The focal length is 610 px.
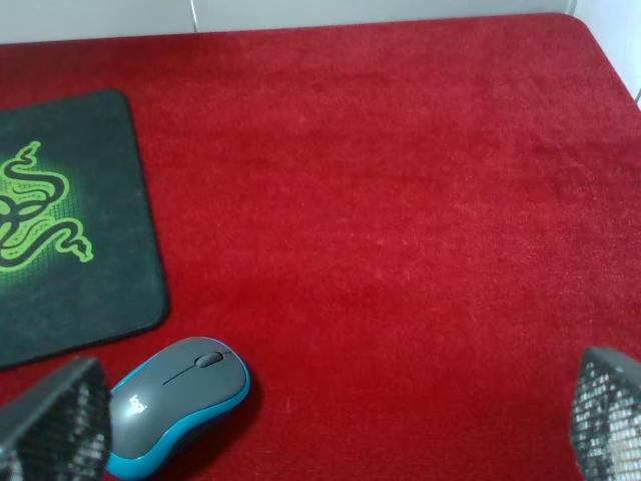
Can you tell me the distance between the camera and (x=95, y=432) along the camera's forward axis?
115 millimetres

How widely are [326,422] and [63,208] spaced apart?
0.270 meters

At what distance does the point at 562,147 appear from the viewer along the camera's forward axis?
1.709 ft

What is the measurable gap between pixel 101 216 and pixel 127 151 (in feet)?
0.248

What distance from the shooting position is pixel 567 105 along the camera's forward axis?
0.556 metres

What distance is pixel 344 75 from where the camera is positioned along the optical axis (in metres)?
0.593

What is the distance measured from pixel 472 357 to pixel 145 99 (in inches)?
14.95

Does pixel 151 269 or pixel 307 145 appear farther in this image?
pixel 307 145

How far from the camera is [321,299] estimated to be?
1.405 ft

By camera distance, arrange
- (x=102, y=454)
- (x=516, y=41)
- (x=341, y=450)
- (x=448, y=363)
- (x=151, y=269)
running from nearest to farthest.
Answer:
(x=102, y=454), (x=341, y=450), (x=448, y=363), (x=151, y=269), (x=516, y=41)

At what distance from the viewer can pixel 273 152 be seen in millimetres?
526

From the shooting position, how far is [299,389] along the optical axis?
0.386 m

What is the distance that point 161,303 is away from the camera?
1.401ft

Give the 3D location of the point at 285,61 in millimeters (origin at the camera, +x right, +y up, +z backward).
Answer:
(-36, 178, -609)

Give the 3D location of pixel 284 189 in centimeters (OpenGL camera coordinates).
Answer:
(-3.1, 4.2, -49.7)

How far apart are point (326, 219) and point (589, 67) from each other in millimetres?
316

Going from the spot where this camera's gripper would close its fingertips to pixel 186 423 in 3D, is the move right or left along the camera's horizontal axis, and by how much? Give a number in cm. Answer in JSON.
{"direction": "left", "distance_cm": 7.8}

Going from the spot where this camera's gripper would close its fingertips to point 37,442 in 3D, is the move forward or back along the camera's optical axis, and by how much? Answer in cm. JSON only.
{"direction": "back", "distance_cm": 2.8}

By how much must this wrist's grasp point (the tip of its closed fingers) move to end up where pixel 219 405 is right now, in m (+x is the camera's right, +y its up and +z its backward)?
(-0.062, -0.066, -0.236)

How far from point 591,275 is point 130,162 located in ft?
1.224

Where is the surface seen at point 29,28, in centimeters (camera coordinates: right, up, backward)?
(-30.4, 22.0, -63.8)

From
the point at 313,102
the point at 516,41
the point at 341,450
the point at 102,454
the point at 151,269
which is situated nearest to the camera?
the point at 102,454

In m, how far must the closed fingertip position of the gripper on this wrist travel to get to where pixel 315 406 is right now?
0.269

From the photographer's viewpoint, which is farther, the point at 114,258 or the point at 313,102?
the point at 313,102

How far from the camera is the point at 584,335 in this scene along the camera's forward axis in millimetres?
405

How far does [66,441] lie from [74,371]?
0.037 feet

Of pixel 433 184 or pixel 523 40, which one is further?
pixel 523 40
